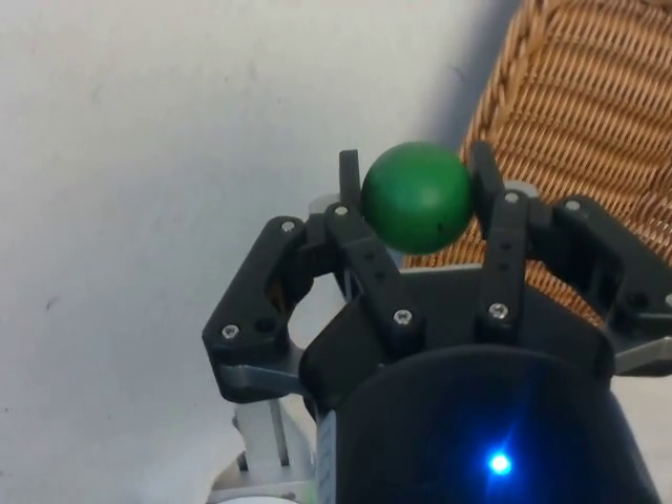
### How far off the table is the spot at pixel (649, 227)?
around 22 mm

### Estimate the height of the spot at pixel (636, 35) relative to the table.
around 16 mm

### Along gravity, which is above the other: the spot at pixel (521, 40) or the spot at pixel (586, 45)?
the spot at pixel (521, 40)

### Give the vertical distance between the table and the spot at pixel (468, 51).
around 0 mm

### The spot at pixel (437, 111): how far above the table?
around 0 mm

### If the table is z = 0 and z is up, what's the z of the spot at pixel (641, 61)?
around 16 mm

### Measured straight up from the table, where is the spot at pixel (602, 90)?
around 15 mm

